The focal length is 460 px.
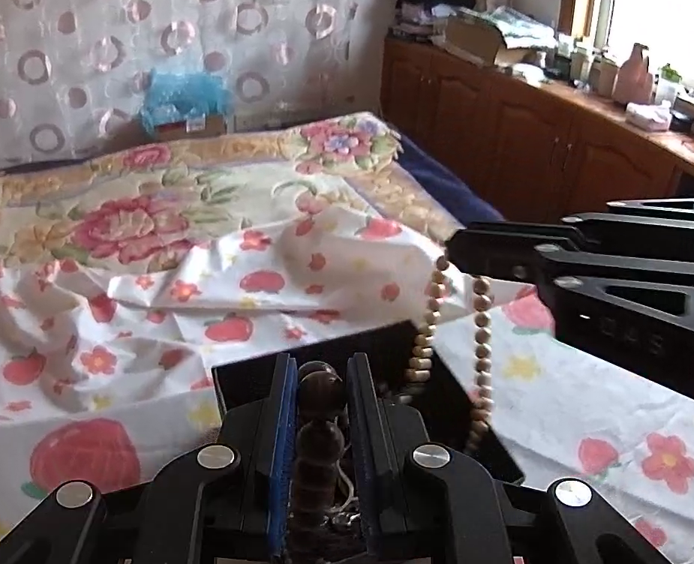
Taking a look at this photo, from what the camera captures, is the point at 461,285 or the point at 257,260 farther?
the point at 257,260

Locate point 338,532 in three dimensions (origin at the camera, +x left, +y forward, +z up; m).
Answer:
(0.002, 0.174, -0.106)

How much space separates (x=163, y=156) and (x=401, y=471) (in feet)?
4.219

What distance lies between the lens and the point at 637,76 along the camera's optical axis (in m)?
1.209

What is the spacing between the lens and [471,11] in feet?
4.972

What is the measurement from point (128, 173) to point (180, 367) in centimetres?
75.9

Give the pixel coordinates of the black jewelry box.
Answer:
(384, 381)

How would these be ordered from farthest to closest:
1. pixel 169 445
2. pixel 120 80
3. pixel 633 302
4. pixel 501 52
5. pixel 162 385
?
pixel 120 80, pixel 501 52, pixel 162 385, pixel 169 445, pixel 633 302

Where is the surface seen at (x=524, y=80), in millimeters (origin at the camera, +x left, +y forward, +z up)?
(-627, 1416, 690)

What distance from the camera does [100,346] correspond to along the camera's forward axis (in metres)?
0.613

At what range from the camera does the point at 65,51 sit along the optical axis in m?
1.416

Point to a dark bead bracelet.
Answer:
(320, 441)

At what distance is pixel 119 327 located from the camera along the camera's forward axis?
68.9 cm

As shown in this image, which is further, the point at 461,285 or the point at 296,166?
the point at 296,166

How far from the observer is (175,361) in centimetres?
59.2

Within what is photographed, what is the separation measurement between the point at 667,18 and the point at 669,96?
415 mm

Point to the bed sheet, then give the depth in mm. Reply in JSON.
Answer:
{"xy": [99, 343], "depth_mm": 616}

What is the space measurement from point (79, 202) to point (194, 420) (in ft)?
3.159

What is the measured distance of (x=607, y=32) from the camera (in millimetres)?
1533

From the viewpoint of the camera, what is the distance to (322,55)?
6.275 ft
